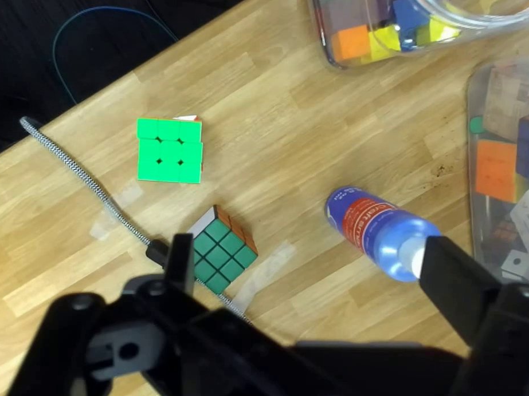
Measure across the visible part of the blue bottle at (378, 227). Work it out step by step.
Physical size ≈ 4.7 cm
Edge pixels: (365, 254), (391, 203)
Size in the image = √((391 - 365)² + (254 - 203)²) = 57 px
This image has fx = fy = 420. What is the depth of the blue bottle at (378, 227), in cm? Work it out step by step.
Depth = focal length × physical size / size in the image = 420 × 4.7 / 57 = 34.6 cm
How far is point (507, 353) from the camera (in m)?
0.085
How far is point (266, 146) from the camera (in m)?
0.425
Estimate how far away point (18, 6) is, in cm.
103.9
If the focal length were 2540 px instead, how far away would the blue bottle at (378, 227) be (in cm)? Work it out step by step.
Depth = focal length × physical size / size in the image = 2540 × 4.7 / 57 = 209.4 cm
